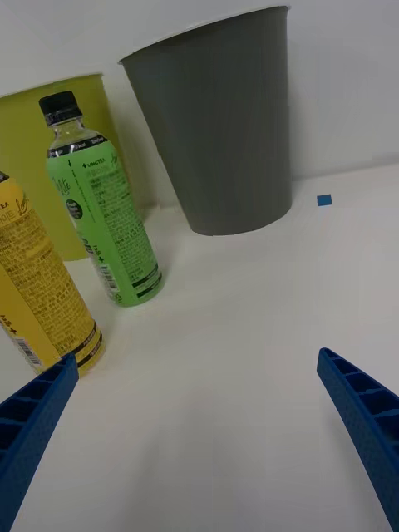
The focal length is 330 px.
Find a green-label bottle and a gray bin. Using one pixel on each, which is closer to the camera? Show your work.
Green-label bottle: pixel (89, 176), depth ≈ 28.0 cm
Gray bin: pixel (218, 113), depth ≈ 35.0 cm
Comparison: 28.0 < 35.0
Answer: green-label bottle
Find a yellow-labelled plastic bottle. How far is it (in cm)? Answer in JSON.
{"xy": [39, 305], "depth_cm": 23.9}
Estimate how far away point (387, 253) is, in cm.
31.3
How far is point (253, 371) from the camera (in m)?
0.234
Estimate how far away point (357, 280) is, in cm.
29.0
